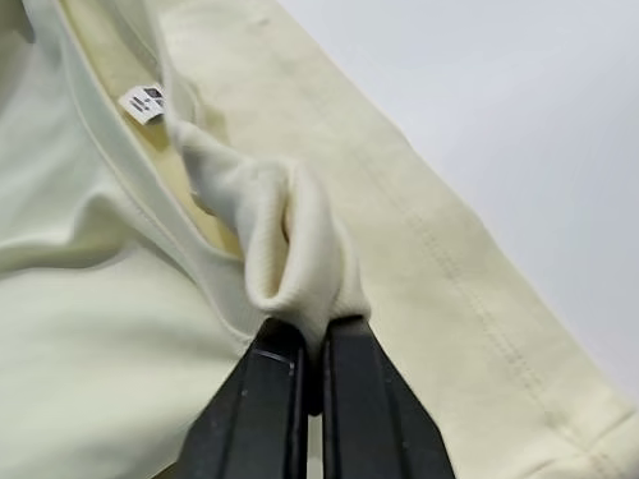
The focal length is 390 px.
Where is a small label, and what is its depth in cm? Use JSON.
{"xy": [142, 102], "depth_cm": 17.5}
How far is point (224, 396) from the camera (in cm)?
6.6
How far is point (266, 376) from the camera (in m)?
0.07
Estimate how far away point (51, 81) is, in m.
0.19
